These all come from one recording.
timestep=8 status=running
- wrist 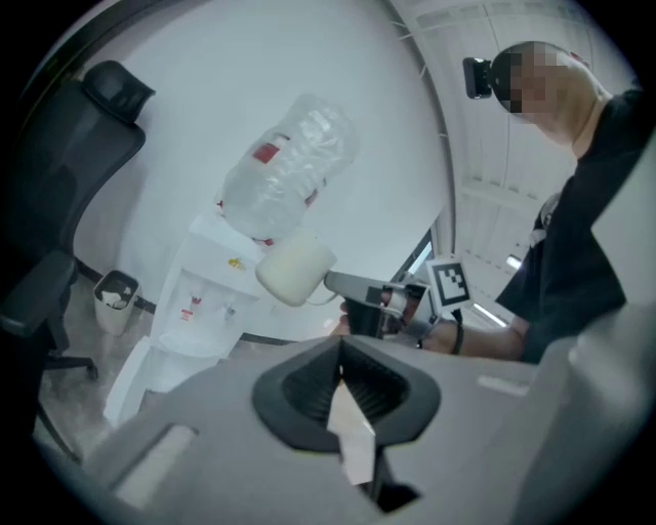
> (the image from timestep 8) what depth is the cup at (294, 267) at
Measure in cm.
18.9 centimetres.
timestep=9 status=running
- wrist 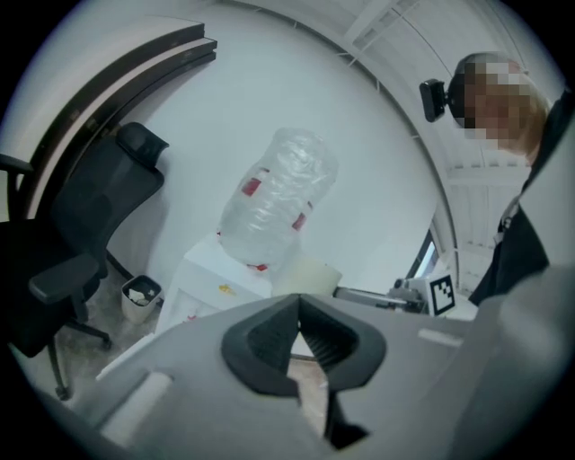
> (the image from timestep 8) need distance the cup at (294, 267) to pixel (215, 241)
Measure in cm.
25.8 centimetres.
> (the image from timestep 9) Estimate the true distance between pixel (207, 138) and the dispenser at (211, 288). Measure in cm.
81.2 centimetres.
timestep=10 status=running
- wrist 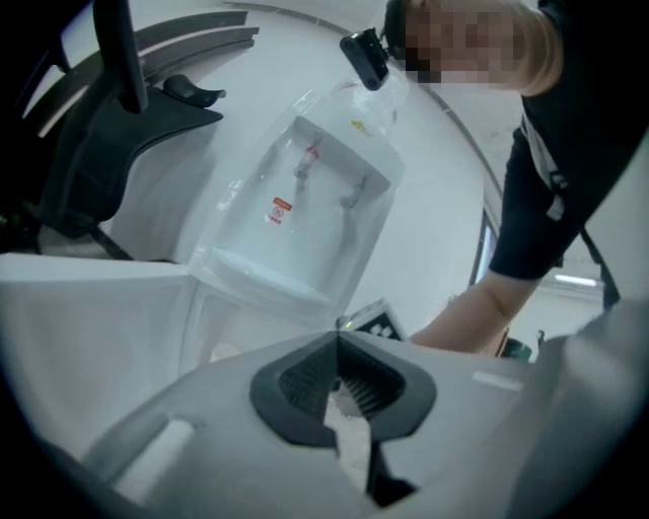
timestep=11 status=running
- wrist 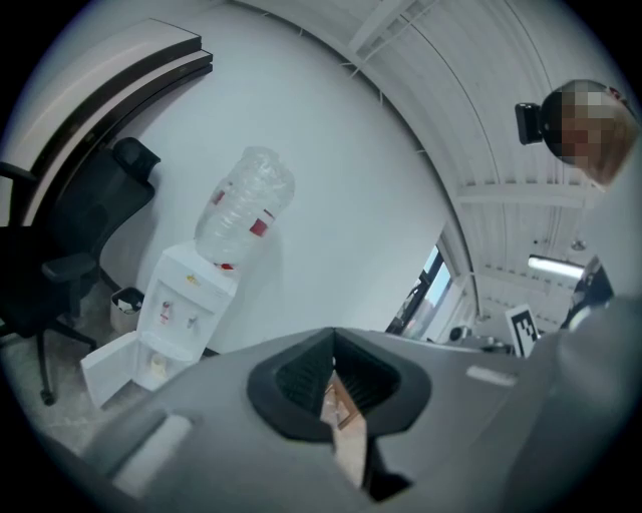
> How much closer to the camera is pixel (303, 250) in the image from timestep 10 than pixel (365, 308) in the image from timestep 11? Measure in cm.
105.9 centimetres.
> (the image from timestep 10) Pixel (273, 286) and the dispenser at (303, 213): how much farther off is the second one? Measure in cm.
5.4 centimetres.
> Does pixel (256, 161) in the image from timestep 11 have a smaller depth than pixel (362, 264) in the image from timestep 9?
Yes.
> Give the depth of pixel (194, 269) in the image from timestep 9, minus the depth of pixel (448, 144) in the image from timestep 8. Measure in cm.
-99.9 centimetres.
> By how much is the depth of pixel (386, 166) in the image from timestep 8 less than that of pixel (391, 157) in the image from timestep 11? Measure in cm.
15.9 centimetres.
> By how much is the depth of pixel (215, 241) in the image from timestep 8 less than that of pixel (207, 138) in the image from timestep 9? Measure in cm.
32.7 centimetres.
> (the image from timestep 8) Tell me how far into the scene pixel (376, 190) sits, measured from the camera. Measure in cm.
109.7 centimetres.
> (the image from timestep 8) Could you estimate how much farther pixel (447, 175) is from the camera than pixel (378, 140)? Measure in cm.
68.2 centimetres.
